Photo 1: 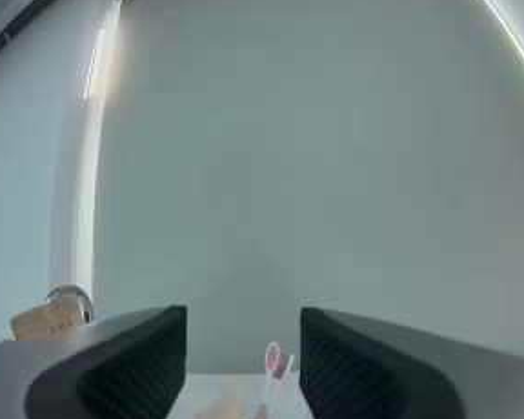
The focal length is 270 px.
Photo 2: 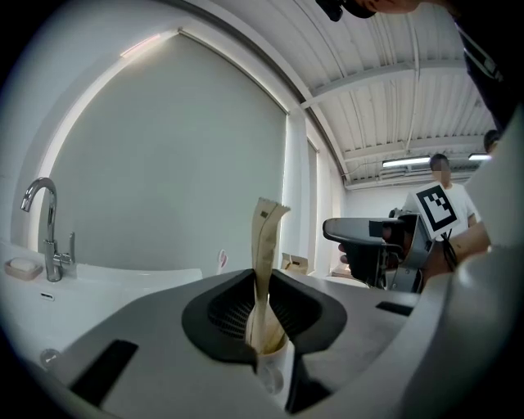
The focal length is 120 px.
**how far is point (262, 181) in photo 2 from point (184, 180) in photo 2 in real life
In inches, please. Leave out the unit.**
24.3

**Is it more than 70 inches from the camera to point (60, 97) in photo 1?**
No

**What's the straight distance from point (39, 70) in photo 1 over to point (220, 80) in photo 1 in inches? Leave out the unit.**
43.0

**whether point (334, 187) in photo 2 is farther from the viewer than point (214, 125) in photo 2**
Yes

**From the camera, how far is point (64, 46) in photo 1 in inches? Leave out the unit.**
40.3

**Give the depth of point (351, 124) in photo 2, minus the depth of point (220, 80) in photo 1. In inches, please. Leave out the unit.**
30.1

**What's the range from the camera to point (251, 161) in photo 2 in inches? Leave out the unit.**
37.4

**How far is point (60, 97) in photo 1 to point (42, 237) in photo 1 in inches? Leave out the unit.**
24.0

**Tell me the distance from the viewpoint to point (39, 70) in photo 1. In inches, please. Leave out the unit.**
42.1

